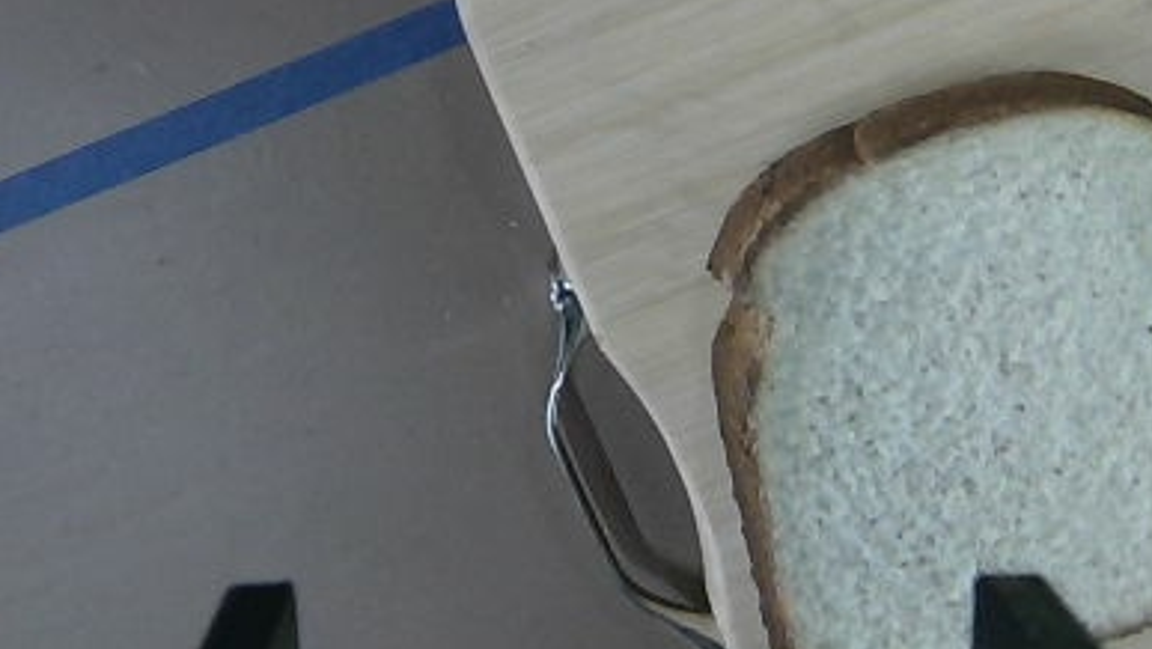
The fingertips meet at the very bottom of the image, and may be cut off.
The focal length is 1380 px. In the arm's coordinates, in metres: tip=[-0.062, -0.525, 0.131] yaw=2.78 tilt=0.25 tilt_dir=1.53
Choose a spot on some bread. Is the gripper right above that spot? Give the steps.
Bread: pixel (974, 349)
Spot straight below the gripper: (534, 214)
Error right in the image ≈ 0.085 m
Error up in the image ≈ -0.022 m
Image right, in the arm's axes = (cos(yaw), sin(yaw)) = (cos(2.78), sin(2.78)) = (-0.935, 0.354)
Image up, in the arm's axes = (-sin(yaw), cos(yaw)) = (-0.354, -0.935)
Move = error right × image right + error up × image up = 0.085 × (-0.935, 0.354) + (-0.022) × (-0.354, -0.935) = (-0.072, 0.051) m
New position = tip + move = (-0.062, -0.525) + (-0.072, 0.051) = (-0.134, -0.474) m
Length of the move = √((-0.072)² + 0.051²) = 0.088 m
Lined up (within 0.02 m)? 0.088 ≥ 0.02, so no
